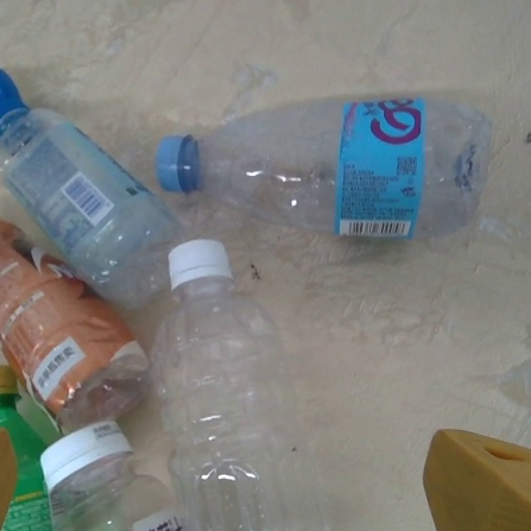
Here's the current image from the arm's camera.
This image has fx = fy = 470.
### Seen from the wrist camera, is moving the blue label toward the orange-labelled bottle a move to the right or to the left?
left

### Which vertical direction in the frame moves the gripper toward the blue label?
up

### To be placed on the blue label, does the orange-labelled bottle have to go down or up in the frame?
up

